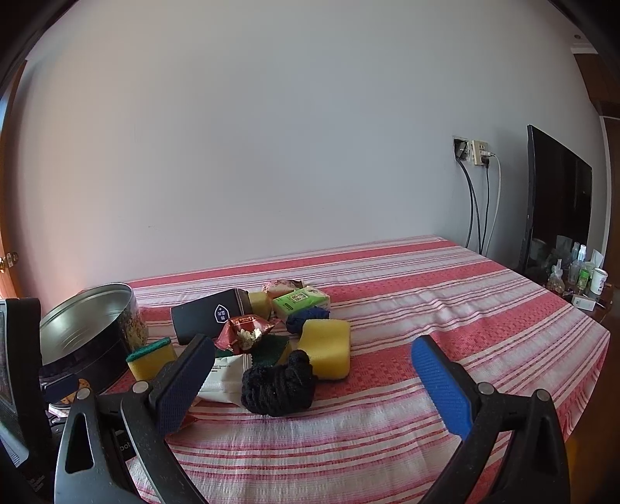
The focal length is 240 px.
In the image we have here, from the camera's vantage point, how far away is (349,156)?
53.1cm

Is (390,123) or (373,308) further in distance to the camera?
(390,123)

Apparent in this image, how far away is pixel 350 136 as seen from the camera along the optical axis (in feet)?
1.685

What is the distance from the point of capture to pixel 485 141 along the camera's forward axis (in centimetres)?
56.7

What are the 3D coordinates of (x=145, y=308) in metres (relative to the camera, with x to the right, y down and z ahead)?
(-0.318, 0.081, 0.375)

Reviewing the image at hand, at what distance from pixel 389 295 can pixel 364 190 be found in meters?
0.318

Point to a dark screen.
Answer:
[558, 209]

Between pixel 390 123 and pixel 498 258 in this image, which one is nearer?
pixel 390 123

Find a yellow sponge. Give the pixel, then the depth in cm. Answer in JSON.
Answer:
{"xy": [327, 347], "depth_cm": 21.6}

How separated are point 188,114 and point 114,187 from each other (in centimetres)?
27.2

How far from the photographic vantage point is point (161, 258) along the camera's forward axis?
53.5cm

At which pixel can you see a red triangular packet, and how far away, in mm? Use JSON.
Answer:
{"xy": [244, 331], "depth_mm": 210}

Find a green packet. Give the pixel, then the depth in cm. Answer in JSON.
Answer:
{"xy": [300, 300], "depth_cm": 31.5}

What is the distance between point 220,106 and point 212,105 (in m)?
0.020

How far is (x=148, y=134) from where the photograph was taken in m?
0.418

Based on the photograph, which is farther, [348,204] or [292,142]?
[348,204]

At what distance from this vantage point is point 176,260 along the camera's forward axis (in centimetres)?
54.5

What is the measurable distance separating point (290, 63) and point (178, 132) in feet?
1.033

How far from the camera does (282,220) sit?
1.838 feet

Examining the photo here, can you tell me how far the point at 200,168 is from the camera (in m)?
0.480

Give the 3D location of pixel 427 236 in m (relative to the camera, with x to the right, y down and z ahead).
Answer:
(0.329, -0.085, 0.623)
